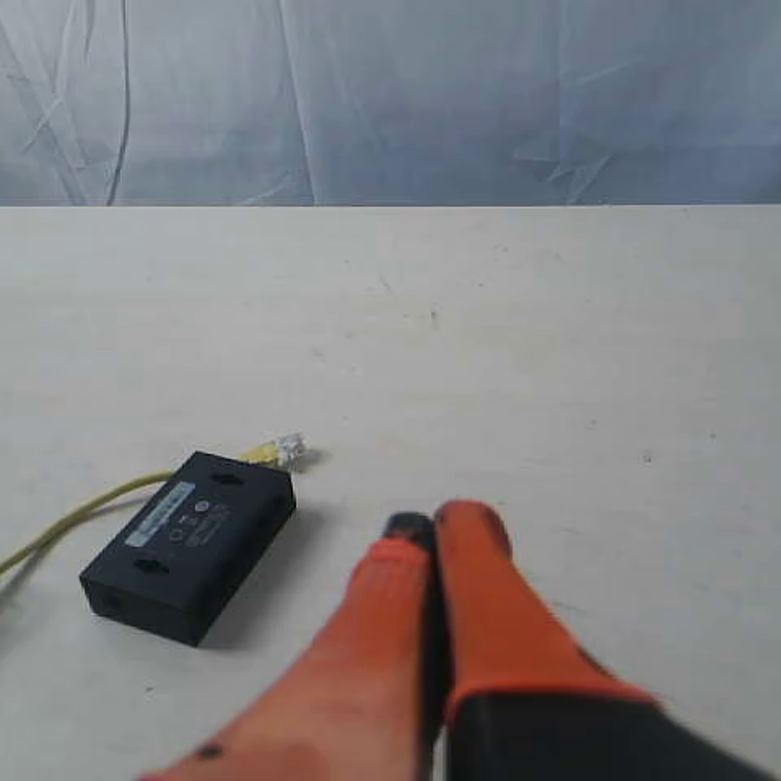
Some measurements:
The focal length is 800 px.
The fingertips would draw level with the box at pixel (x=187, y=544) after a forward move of 19.5 cm.
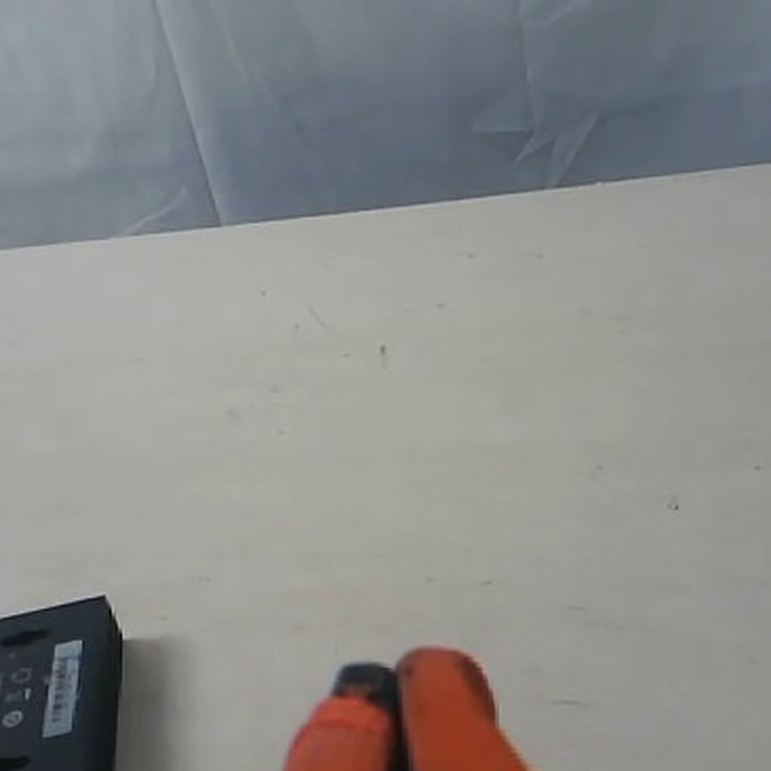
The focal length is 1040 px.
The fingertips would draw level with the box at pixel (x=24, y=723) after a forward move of 18.2 cm.
